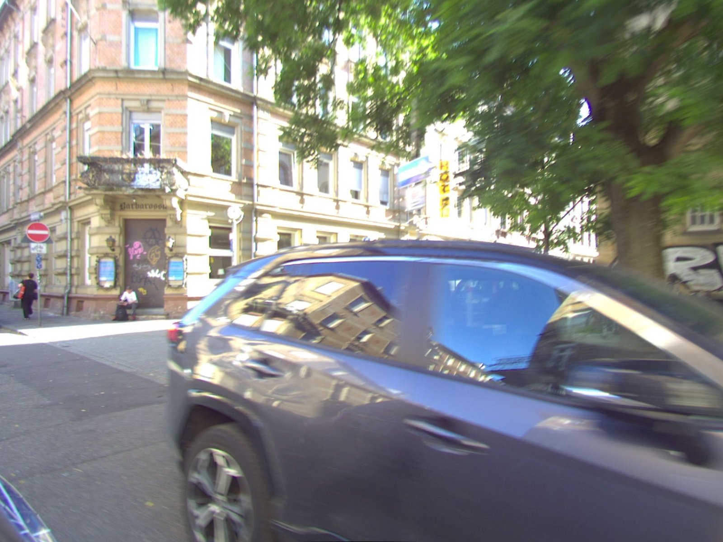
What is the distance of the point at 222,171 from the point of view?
17211mm

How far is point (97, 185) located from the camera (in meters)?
14.6

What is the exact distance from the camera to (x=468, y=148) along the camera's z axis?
416 cm

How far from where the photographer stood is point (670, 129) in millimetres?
5272

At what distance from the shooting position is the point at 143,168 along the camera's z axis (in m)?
16.0

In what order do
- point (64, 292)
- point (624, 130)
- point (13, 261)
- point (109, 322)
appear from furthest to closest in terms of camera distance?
point (13, 261) > point (64, 292) > point (109, 322) > point (624, 130)

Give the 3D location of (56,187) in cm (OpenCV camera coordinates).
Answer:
(-1225, -327, 1813)

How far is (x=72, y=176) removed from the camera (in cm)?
1694

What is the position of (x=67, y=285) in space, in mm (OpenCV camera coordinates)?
(-11263, 549, 17260)

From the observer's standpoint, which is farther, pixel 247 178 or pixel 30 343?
pixel 247 178

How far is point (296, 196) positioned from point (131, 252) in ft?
22.6

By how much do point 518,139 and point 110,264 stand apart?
51.0ft

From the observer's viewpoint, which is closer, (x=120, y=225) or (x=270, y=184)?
(x=120, y=225)

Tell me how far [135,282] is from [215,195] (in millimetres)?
4112

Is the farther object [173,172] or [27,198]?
[27,198]

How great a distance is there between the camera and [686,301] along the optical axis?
7.57ft

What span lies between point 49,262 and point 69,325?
8263 mm

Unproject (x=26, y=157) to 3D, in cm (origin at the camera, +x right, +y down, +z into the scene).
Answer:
(-1592, -526, 2146)

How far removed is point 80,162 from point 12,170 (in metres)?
10.6

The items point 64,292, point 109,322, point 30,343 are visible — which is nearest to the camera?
point 30,343

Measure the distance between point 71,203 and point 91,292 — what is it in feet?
12.3

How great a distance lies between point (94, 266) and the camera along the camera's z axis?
1566cm

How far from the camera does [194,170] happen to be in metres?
16.0
